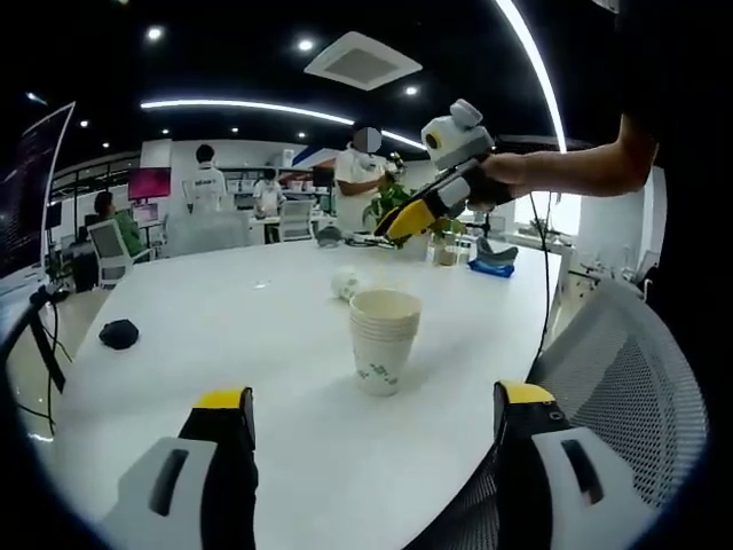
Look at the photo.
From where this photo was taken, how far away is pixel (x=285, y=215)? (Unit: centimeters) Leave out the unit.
291
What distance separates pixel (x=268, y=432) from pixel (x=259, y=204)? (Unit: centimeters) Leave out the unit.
427
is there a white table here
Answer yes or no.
yes
